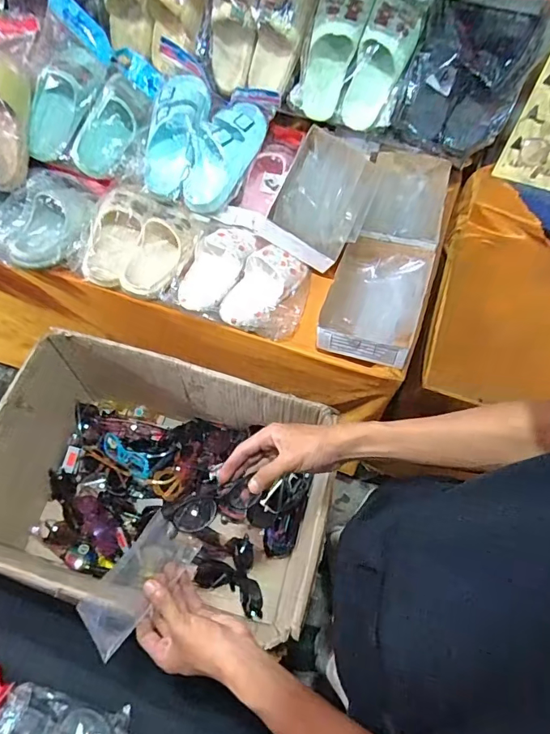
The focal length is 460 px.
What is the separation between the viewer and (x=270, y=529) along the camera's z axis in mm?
820

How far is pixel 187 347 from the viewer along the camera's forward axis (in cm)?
93.8

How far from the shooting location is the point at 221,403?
81.2 centimetres

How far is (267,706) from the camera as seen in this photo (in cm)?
38.0

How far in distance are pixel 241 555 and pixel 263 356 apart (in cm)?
37.2

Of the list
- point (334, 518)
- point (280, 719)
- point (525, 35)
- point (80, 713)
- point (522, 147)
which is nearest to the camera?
point (280, 719)

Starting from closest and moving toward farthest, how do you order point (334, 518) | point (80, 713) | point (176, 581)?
point (176, 581), point (80, 713), point (334, 518)

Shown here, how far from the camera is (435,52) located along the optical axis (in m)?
0.837

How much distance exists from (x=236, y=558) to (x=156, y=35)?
105.3cm

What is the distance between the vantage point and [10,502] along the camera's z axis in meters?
0.807

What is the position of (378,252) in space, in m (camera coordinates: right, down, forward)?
(0.203, -0.222, 0.914)

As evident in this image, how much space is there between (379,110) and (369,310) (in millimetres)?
406

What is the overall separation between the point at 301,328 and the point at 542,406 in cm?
49.0

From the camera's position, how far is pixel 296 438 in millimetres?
490

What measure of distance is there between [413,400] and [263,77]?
28.93 inches

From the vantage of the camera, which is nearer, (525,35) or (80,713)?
(80,713)

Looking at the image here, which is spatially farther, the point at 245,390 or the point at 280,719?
the point at 245,390

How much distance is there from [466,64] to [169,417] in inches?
33.08

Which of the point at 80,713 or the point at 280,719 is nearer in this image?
the point at 280,719

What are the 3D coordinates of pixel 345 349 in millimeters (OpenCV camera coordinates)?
(123, -28, 806)

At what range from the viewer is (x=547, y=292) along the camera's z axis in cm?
95.2

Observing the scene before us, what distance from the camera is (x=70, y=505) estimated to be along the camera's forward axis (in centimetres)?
80.1

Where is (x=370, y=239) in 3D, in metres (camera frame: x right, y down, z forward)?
(0.182, -0.241, 0.891)
